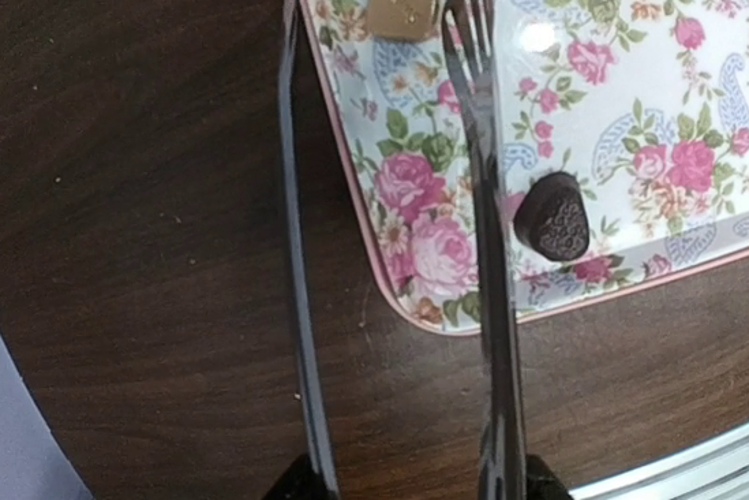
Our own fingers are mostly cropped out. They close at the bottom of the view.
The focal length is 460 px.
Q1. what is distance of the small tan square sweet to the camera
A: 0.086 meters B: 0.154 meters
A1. B

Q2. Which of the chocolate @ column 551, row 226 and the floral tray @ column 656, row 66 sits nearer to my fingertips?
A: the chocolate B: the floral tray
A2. A

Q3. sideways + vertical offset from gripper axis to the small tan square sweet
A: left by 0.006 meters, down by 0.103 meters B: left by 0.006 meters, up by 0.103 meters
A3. B

